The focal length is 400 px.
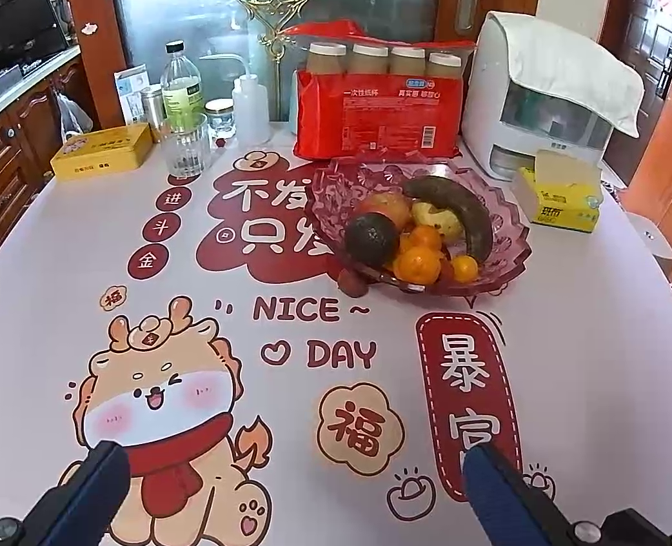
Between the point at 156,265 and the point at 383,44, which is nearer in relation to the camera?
the point at 156,265

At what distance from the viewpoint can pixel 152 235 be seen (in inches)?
19.71

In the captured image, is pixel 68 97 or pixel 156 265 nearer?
pixel 156 265

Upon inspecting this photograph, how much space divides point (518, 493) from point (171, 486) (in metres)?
0.307

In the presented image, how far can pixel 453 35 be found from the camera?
64.3 cm

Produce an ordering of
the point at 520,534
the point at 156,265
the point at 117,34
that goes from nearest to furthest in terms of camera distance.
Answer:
the point at 520,534, the point at 156,265, the point at 117,34

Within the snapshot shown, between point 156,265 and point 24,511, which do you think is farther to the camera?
point 156,265

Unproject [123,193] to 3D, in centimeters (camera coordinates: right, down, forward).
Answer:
(-33.9, -14.0, 57.2)

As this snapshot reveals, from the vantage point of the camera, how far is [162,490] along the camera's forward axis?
27.9cm

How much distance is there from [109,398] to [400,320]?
317 mm

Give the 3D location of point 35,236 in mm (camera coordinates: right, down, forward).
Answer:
(-472, -78, 499)

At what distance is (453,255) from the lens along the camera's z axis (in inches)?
19.98

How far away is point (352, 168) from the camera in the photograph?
1.744 ft

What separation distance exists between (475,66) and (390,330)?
20.24 inches

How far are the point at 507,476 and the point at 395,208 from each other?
1.343 ft

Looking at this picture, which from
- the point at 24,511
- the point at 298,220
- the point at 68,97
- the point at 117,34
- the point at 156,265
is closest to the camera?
the point at 24,511

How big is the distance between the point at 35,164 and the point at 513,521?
193.5 cm

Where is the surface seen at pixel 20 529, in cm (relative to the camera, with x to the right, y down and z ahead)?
(-6.6, 5.2, 5.0)

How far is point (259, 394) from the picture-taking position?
355mm

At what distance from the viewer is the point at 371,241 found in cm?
40.1

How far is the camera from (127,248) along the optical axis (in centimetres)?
48.3

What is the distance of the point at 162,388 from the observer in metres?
0.348

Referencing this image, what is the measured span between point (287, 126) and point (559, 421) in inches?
26.42
